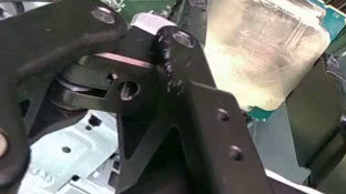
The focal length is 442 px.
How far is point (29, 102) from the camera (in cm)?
8.8
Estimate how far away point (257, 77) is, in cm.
15.1
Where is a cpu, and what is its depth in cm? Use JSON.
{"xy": [269, 47], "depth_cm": 14.6}
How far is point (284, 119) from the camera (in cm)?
34.3
